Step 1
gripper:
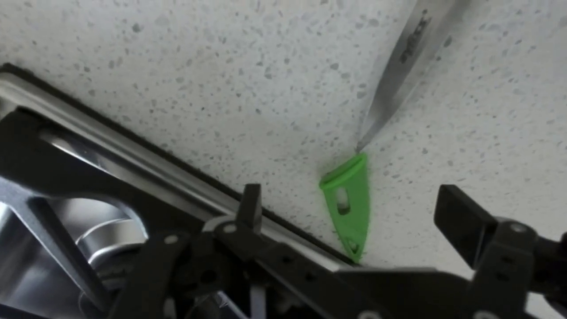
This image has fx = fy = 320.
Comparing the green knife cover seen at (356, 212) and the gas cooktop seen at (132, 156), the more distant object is the green knife cover.
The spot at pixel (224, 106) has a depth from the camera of 6.5 inches.
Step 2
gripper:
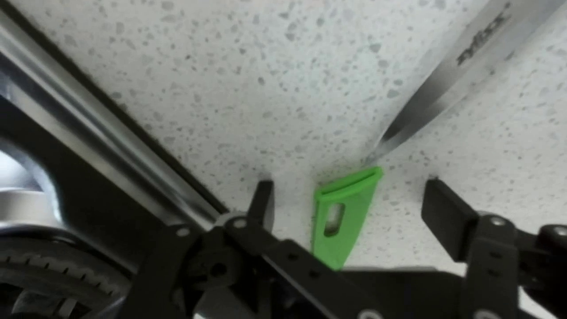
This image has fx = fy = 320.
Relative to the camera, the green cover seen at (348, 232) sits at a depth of 6.7 inches.
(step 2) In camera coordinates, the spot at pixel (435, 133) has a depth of 5.6 inches.
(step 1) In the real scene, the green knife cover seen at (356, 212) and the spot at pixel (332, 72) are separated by 3.8 inches, point to point.
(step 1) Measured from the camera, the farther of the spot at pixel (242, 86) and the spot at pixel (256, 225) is the spot at pixel (242, 86).
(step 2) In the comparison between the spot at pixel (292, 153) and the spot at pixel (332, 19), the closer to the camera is the spot at pixel (332, 19).
